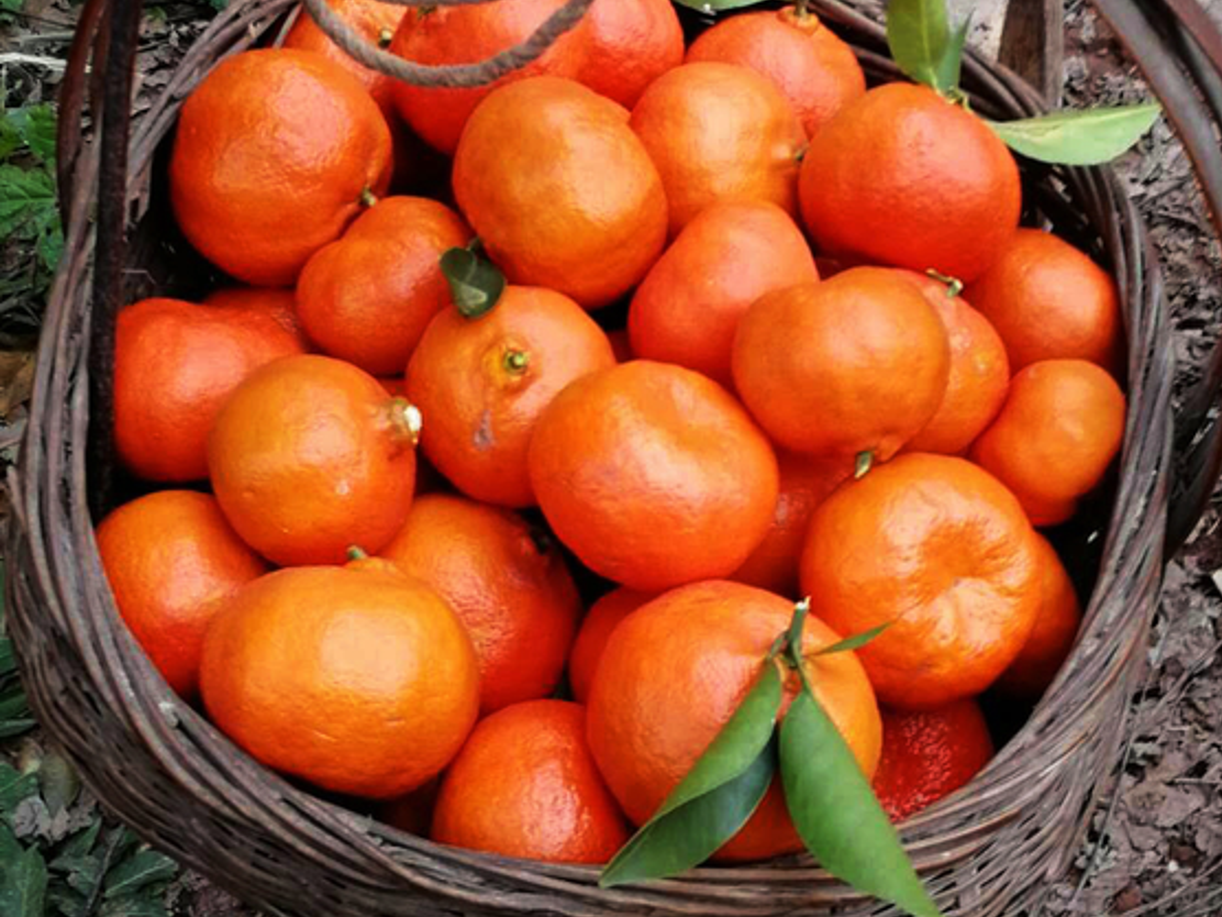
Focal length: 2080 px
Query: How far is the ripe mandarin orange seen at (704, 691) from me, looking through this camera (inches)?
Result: 19.7
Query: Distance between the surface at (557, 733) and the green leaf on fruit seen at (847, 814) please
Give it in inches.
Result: 3.7
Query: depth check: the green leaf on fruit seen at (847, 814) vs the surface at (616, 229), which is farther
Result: surface at (616, 229)
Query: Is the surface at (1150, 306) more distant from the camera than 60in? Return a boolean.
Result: false
